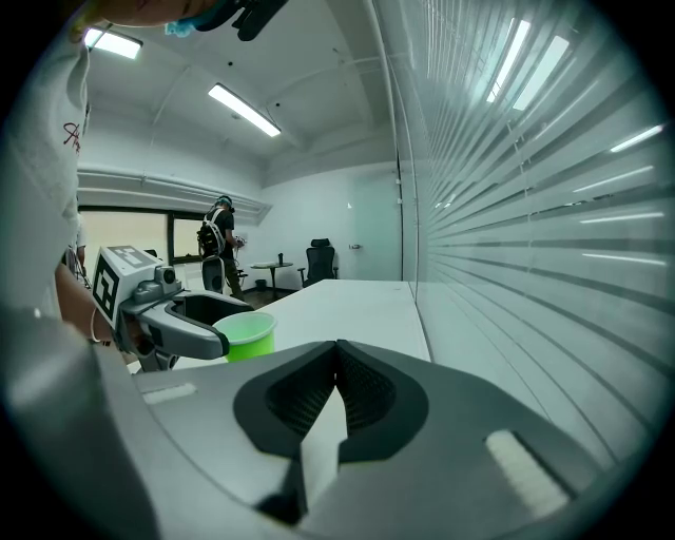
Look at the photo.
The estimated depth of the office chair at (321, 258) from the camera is 2.85 m.
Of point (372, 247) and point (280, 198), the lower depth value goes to point (372, 247).
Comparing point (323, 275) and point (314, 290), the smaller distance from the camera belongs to point (314, 290).
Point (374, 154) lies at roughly 2.54 m from the camera.
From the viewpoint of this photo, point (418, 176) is 0.57 m away.
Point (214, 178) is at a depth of 2.44 m.
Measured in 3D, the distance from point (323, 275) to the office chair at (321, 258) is 0.30 m.
